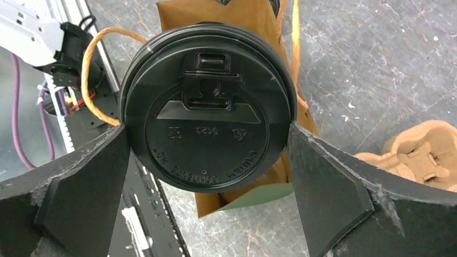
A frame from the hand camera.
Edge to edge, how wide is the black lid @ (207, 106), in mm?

83 mm.

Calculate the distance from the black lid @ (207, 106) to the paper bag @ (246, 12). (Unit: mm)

245 mm.

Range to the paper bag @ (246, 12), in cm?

35.8 cm.

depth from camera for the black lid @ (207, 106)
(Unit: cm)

14.0 cm.

